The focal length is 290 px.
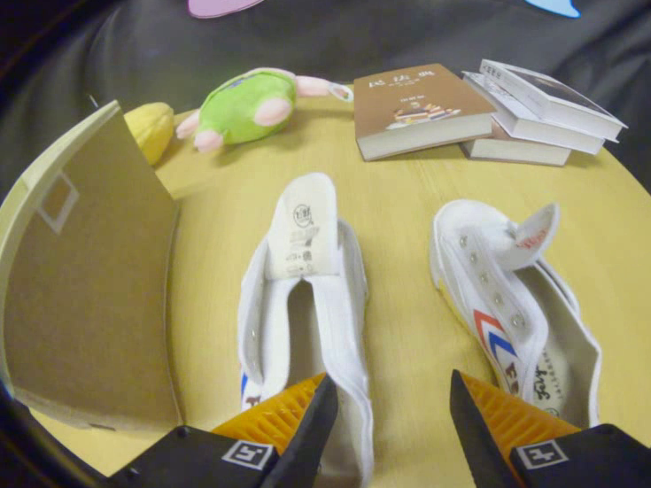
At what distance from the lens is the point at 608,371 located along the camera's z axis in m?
0.140

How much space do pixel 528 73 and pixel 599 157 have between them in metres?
0.247

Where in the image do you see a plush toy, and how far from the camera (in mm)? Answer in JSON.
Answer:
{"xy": [242, 106], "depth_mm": 322}

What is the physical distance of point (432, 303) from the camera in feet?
0.717

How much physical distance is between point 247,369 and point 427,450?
14.1 centimetres

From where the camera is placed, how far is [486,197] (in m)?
0.289

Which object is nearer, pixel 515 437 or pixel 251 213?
pixel 515 437

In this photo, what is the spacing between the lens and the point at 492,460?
0.050m

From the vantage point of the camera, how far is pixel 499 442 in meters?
0.059

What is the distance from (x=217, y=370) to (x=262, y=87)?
14.27 inches

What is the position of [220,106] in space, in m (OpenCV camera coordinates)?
(-0.151, -0.204, 0.324)

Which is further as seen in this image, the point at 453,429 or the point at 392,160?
the point at 392,160

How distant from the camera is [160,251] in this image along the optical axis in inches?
10.35

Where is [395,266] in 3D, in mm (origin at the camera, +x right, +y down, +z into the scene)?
(60, 22, 247)

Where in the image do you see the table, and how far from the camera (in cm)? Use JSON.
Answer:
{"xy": [406, 328], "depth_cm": 20.9}

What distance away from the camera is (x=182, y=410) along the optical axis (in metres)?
0.183

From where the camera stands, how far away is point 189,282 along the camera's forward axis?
0.850 feet

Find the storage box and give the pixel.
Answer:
(87, 292)

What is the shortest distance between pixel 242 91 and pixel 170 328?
1.052 feet

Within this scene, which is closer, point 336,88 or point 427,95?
point 427,95
